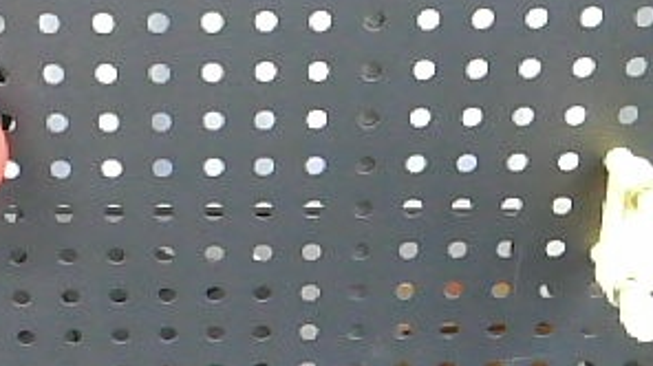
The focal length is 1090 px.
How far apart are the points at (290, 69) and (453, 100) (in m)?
0.051
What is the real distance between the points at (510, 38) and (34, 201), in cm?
15.5
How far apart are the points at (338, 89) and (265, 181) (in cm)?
3.8
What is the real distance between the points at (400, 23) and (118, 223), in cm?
10.9
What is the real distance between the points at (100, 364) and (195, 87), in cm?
10.7
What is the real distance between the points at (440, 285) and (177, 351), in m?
0.091
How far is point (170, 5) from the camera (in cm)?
31.6
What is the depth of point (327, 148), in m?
0.337
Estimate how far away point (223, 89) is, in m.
0.327
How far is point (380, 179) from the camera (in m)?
0.342
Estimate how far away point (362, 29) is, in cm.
32.0
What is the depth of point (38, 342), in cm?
36.7
